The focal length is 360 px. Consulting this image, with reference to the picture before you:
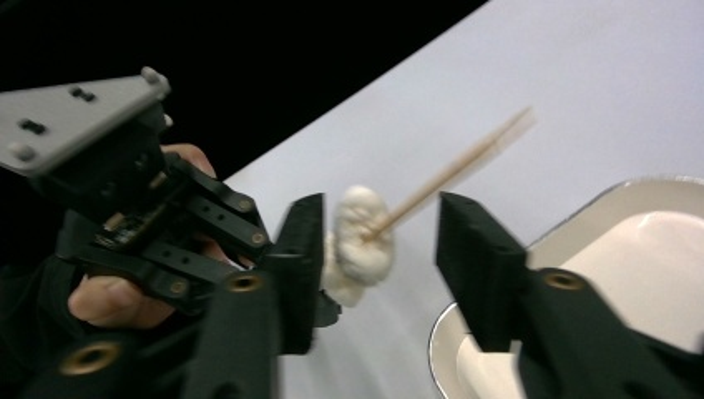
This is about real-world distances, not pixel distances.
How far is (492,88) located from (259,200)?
0.252m

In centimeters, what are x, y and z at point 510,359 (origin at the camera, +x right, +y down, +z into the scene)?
(7.1, 7.1, 15.9)

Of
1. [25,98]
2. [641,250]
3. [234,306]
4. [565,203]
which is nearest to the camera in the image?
[234,306]

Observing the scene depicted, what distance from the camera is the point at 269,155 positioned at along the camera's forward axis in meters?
0.455

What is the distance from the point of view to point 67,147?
12.9cm

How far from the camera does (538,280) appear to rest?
6.7 centimetres

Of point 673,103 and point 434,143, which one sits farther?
point 434,143

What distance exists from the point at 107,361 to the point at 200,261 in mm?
121

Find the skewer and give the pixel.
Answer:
[457, 170]

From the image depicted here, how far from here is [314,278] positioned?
81mm

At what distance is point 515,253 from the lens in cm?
6.8

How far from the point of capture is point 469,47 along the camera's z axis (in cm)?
40.4

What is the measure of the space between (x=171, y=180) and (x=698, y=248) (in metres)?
0.243

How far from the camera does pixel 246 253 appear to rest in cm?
17.5

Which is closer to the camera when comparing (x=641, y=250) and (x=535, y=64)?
(x=641, y=250)

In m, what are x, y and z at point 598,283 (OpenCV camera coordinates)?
(0.113, 0.039, 0.164)

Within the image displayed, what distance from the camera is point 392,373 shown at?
183 mm

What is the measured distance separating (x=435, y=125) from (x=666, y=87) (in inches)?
6.22
